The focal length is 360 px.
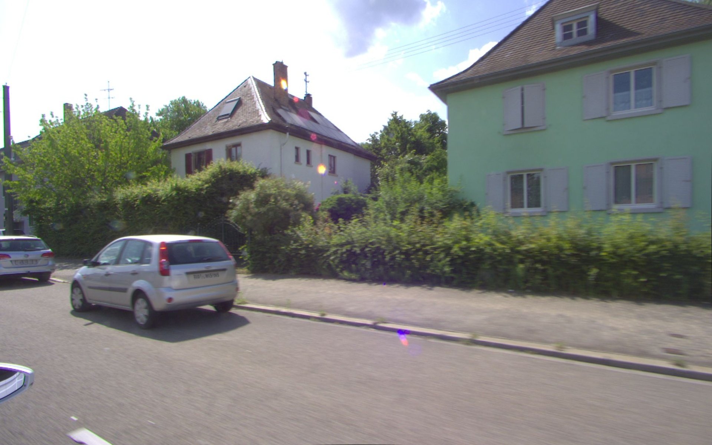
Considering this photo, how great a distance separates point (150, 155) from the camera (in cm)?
2291

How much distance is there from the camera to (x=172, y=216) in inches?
604

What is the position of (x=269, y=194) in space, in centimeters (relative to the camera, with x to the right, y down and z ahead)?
(-306, -120, 1283)

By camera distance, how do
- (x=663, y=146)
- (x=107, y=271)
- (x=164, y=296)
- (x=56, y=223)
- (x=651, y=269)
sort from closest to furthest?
(x=164, y=296) → (x=107, y=271) → (x=651, y=269) → (x=663, y=146) → (x=56, y=223)

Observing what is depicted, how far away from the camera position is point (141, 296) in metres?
5.80

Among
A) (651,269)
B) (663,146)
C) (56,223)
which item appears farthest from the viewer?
(56,223)

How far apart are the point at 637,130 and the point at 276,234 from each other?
41.6 feet

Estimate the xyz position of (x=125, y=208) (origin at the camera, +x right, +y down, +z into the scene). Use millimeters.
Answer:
(-10939, -964, 17237)

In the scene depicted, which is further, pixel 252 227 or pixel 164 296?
pixel 252 227

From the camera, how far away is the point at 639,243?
719cm

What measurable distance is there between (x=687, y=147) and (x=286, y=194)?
12781 mm

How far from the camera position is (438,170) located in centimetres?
2238

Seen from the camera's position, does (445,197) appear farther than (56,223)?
No

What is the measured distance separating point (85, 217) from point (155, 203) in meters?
5.80

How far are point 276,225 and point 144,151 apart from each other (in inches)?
551

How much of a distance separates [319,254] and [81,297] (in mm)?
5961

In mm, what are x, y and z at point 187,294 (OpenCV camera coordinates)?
(-2709, 1007, 5843)

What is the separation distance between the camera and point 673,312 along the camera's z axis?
6104mm

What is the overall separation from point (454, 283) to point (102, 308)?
7.70 m

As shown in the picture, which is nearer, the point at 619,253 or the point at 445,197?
the point at 619,253

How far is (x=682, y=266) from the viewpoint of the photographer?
6922 millimetres

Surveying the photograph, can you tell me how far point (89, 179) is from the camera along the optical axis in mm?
21768

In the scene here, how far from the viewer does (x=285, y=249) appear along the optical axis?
1183cm
